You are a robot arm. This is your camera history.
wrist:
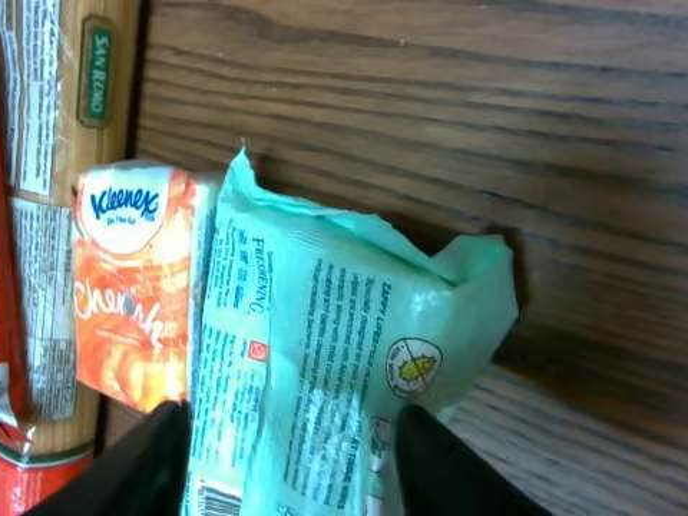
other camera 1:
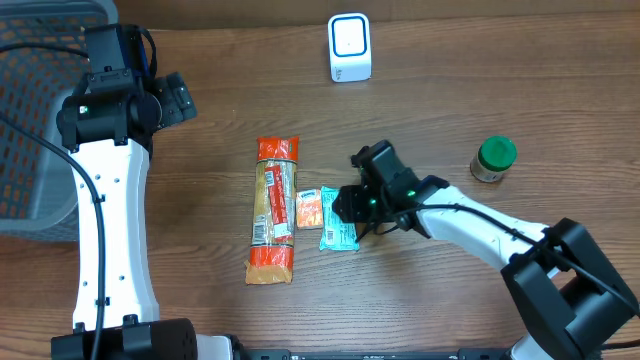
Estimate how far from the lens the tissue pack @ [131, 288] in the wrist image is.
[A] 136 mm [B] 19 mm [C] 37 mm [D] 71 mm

A

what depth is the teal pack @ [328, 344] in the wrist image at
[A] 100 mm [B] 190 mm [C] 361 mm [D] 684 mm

A

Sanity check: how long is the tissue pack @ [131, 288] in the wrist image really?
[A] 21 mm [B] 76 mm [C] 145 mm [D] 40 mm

B

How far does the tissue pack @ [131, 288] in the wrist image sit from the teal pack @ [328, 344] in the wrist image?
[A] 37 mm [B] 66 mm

B

